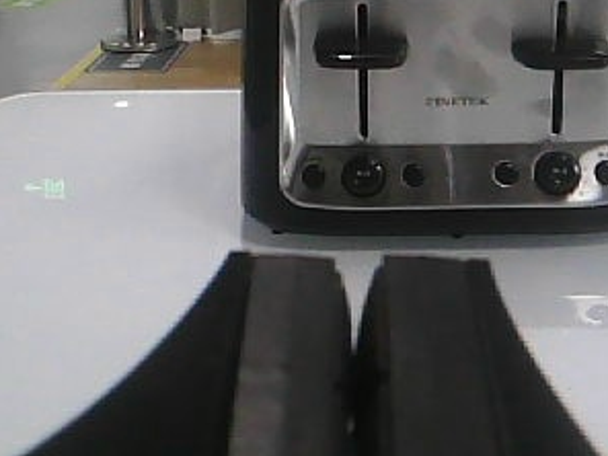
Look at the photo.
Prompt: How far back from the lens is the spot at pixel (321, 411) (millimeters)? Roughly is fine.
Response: around 90 mm

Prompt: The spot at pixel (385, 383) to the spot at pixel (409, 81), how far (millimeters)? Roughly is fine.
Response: around 497 mm

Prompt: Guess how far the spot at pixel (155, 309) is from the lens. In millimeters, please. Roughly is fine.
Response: around 559 mm

